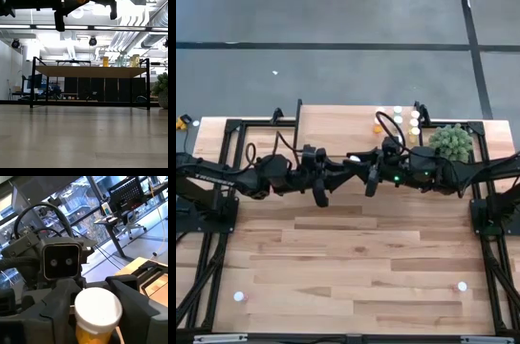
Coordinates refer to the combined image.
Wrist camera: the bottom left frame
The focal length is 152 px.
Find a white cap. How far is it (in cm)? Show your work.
Position in the image: (98, 306)
Edges: (74, 310), (122, 310)
Apparent span = 122 - 74 = 48 px
Actual span ≈ 2.5 cm
Depth = focal length · actual span / apparent span = 152 · 2.5 / 48 = 7.9 cm
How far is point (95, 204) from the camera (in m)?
3.547
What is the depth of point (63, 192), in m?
3.324
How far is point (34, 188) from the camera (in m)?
3.106
